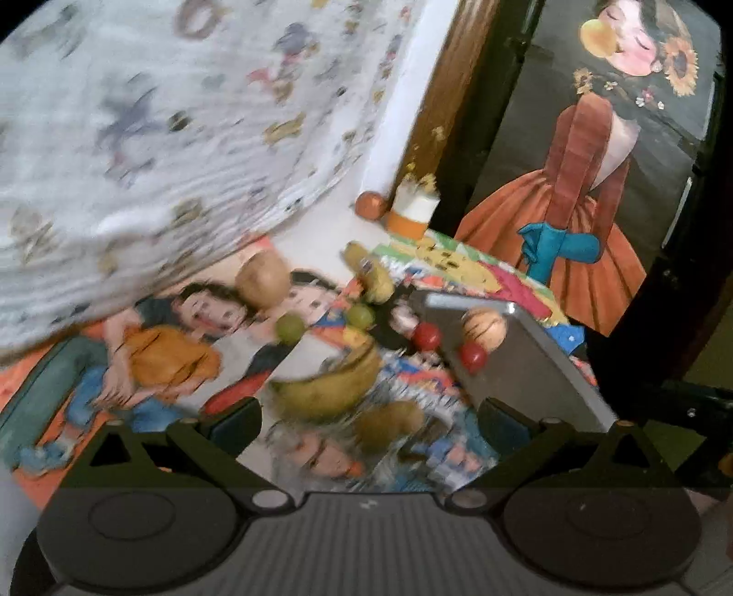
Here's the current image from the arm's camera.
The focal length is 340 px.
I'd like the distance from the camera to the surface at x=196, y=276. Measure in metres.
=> 0.299 m
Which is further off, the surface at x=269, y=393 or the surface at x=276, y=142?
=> the surface at x=276, y=142
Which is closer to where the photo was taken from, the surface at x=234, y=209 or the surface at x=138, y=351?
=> the surface at x=138, y=351
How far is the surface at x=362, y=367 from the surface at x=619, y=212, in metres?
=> 0.914 m
